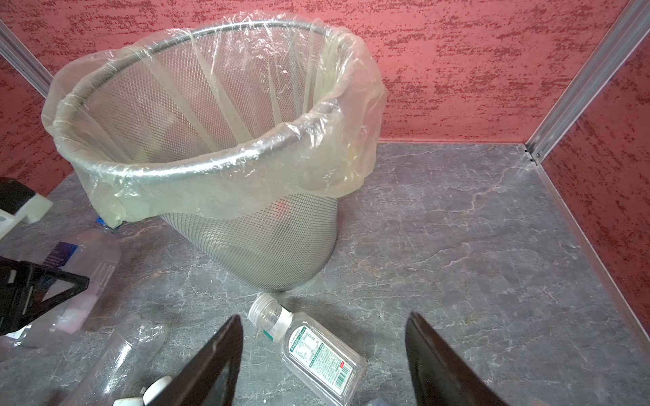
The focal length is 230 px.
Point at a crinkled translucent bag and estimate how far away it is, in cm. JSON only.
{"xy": [215, 126], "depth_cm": 35.4}
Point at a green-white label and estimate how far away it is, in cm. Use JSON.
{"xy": [312, 353], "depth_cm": 26.5}
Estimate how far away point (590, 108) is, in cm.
42.9
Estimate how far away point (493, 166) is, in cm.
48.3
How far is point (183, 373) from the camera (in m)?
0.066
